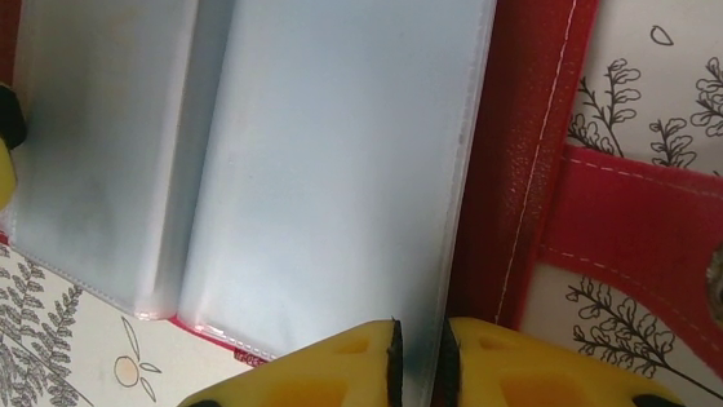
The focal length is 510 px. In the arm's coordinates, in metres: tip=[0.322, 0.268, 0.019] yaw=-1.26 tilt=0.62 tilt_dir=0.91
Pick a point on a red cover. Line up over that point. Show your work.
Red cover: at (542, 98)
Going straight down, the gripper lands at: (423, 341)
Error right in the image ≈ 0.023 m
Error up in the image ≈ 0.044 m
Image right, in the arm's axes = (cos(yaw), sin(yaw)) = (cos(-1.26), sin(-1.26)) = (0.306, -0.952)
Image up, in the arm's axes = (-sin(yaw), cos(yaw)) = (0.952, 0.306)
Move = error right × image right + error up × image up = 0.023 × (0.306, -0.952) + 0.044 × (0.952, 0.306) = (0.049, -0.008) m
Target = tip + move = (0.322, 0.268) + (0.049, -0.008) = (0.371, 0.260) m
Distance to move = √(0.049² + (-0.008)²) = 0.050 m
Lined up already (within 0.02 m)? 0.050 ≥ 0.02, so no
